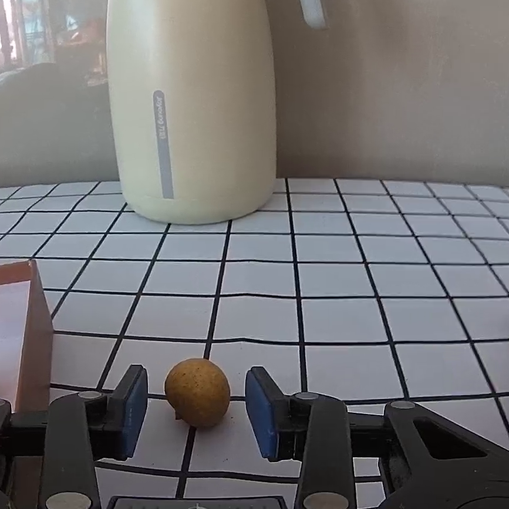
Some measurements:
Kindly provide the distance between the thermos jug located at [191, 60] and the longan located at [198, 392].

22.3 cm

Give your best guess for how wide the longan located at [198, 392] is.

2.5 cm

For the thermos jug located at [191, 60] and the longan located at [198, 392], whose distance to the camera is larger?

The thermos jug

